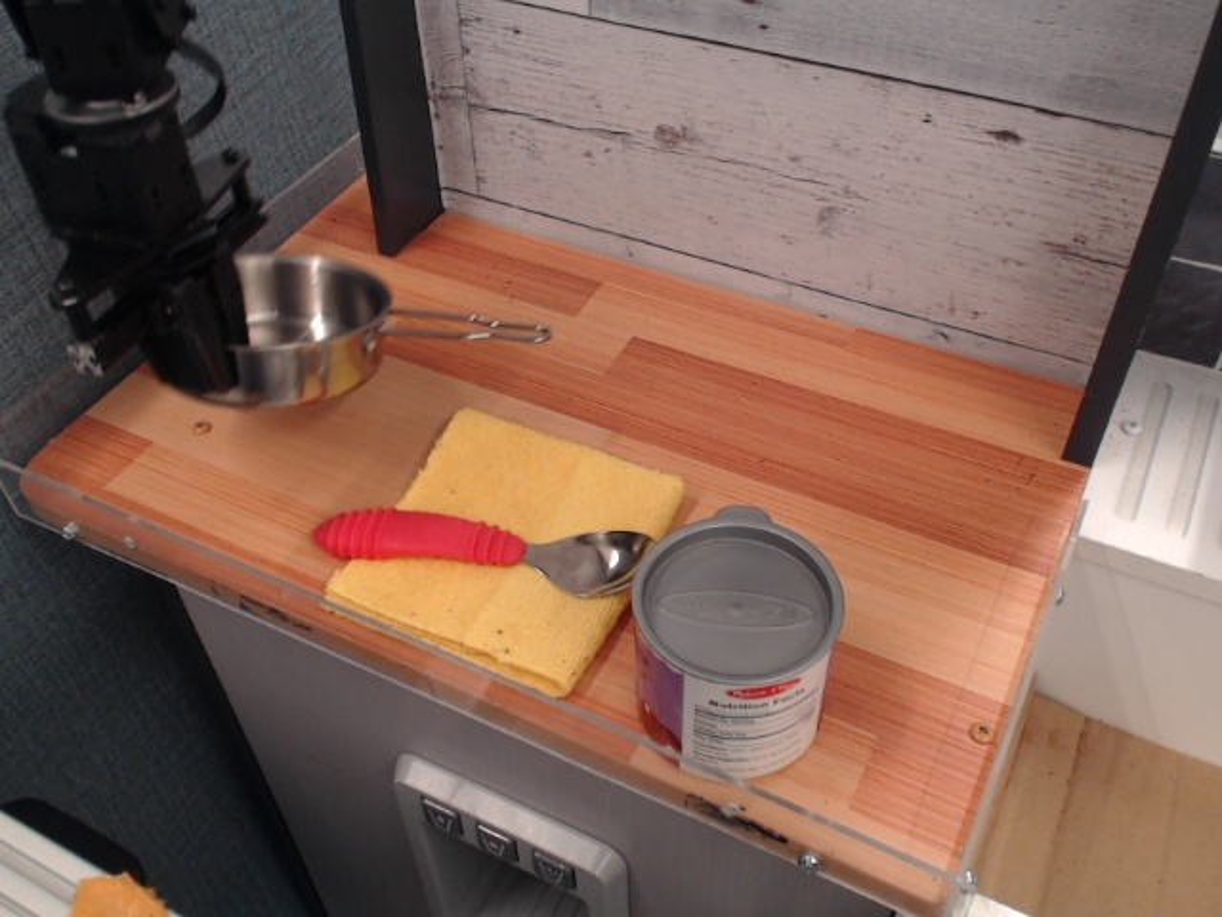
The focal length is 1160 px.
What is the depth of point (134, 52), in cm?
34.3
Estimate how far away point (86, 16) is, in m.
0.33
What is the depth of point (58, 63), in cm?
34.2
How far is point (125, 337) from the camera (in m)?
0.38
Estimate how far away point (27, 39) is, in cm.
34.7
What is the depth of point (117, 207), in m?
0.37
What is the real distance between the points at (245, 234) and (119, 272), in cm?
7.1
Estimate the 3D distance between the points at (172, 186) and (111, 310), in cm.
4.5
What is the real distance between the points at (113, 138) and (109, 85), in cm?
1.6
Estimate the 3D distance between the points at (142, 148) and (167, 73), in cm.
2.6
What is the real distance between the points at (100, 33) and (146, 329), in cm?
9.4
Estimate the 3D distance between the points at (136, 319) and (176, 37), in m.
0.09
